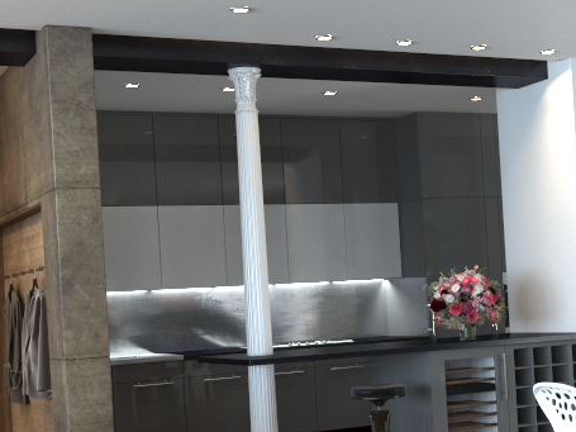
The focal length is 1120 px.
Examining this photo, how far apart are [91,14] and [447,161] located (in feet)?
15.6

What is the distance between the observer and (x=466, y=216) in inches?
416

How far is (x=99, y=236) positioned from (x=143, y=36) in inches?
51.8

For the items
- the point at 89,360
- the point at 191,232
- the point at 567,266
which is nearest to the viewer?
the point at 89,360

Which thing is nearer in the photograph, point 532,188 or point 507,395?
point 507,395

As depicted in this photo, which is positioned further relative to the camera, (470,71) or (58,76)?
(470,71)

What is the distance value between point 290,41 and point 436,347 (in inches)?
90.2

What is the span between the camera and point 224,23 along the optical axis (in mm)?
6948

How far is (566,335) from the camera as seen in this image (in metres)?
8.14

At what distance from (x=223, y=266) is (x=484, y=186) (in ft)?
8.67

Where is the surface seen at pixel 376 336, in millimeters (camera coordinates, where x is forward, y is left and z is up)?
(10933, -869, -1179)

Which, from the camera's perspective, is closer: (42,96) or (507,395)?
(42,96)

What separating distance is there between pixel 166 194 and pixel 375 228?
2061 millimetres

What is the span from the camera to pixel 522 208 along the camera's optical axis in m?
8.95

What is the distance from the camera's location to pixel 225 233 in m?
10.0

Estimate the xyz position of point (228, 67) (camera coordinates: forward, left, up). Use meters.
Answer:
(7.72, 0.40, 1.00)

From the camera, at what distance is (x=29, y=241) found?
7.96 metres

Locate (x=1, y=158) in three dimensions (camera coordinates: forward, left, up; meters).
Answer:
(8.23, 2.04, 0.40)

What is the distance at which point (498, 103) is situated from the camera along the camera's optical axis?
9.25 meters

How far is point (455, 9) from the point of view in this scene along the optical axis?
685 cm

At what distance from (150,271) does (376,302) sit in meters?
2.44

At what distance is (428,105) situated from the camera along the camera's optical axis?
10201 mm

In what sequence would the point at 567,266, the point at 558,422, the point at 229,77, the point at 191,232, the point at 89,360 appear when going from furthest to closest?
the point at 191,232 → the point at 567,266 → the point at 229,77 → the point at 89,360 → the point at 558,422
